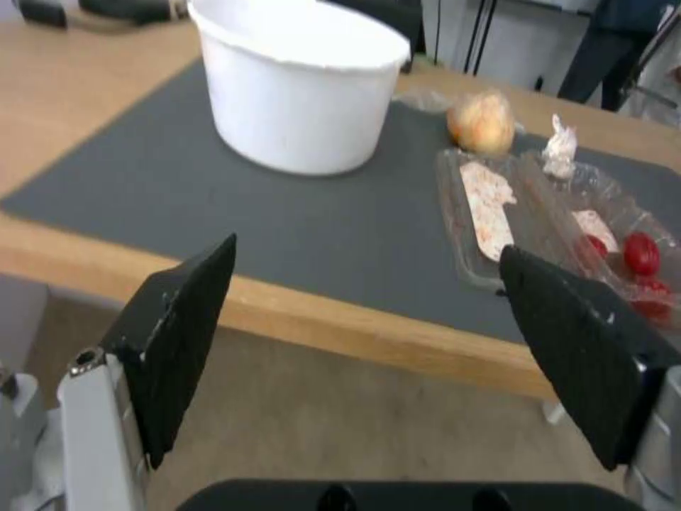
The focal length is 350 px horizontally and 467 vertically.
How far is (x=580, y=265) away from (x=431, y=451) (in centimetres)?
81.0

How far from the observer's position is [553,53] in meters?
2.981

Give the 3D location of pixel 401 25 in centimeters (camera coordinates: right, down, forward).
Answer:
(11.1, -32.2, 64.4)

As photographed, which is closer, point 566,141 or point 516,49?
point 566,141

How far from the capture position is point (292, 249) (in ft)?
0.887

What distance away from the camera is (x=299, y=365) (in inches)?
43.32

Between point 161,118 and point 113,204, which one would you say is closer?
point 113,204

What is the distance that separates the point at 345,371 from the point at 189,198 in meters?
0.902

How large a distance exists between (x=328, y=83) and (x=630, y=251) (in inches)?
11.79

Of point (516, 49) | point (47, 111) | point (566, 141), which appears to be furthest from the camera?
point (516, 49)

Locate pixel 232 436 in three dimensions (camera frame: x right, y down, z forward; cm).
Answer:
(-28.9, 35.7, 91.3)

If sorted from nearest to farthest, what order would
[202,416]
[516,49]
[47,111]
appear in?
[47,111]
[202,416]
[516,49]

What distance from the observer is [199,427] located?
913 millimetres

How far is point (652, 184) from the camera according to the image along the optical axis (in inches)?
20.15

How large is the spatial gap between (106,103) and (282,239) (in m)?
0.254

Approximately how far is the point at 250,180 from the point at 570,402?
0.286 metres

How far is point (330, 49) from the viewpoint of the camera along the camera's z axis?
458mm

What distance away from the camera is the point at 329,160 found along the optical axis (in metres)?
0.344

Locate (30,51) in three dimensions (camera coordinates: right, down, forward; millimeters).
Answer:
(-388, -191, 427)

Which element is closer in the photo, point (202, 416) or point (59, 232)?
point (59, 232)

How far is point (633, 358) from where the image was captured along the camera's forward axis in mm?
74

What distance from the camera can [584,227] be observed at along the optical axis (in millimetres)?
375
